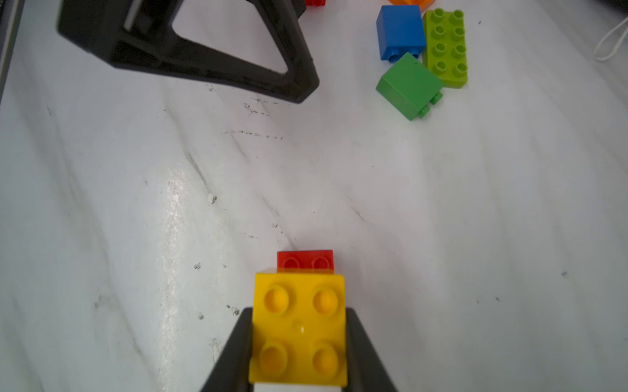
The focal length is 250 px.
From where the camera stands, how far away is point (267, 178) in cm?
18.3

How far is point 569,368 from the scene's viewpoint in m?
0.175

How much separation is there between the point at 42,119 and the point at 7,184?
5.2cm

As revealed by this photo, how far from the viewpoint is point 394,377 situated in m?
0.165

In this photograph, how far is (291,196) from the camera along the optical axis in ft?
0.597

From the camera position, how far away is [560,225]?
0.194 m

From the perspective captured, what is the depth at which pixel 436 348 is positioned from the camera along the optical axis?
171mm

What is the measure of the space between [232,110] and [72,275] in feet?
0.514

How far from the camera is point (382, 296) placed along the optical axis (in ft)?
0.571

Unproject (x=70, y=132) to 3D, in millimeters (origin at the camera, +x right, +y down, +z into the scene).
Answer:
(-192, -47, 178)

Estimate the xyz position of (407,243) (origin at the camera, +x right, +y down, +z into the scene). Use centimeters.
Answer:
(6.6, 3.1, 18.3)

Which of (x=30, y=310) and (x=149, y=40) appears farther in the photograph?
(x=30, y=310)

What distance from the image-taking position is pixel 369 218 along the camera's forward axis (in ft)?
0.603

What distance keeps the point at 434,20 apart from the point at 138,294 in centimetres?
30.2

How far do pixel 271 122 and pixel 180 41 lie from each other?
110 mm

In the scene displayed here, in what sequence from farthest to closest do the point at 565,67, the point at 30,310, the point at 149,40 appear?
the point at 565,67, the point at 30,310, the point at 149,40

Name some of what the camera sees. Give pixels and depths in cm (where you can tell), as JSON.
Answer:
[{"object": "yellow brick", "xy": [298, 331], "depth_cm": 8.0}, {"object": "small red brick", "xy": [305, 259]}, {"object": "marble table", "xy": [105, 204], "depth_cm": 17.0}]

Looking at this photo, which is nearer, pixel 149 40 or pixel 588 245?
pixel 149 40
